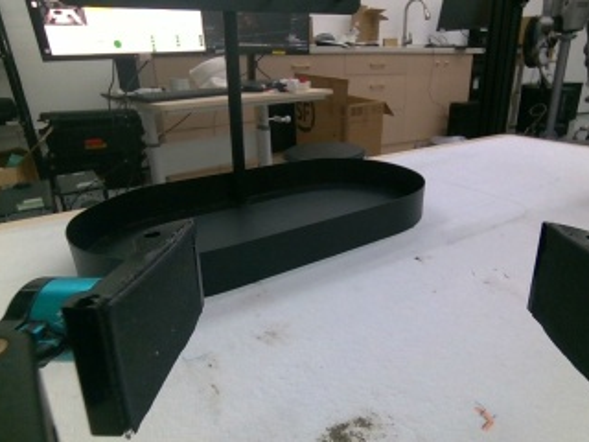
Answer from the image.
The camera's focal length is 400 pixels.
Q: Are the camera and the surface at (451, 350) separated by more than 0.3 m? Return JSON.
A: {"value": false}
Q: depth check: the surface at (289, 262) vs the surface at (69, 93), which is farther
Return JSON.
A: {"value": "surface at (69, 93)"}
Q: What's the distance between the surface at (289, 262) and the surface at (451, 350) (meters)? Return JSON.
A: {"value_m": 0.12}
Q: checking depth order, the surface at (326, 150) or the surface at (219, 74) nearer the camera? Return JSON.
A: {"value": "surface at (326, 150)"}
